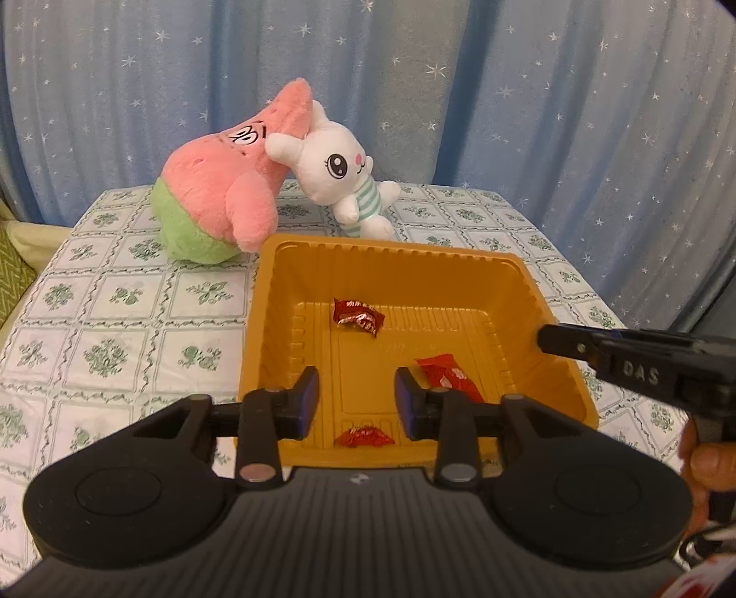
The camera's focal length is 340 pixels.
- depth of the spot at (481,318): 36.5 cm
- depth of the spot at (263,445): 7.0 cm
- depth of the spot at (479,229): 52.4 cm
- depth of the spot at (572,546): 3.5 cm
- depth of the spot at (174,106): 57.6 cm
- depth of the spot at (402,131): 56.7 cm
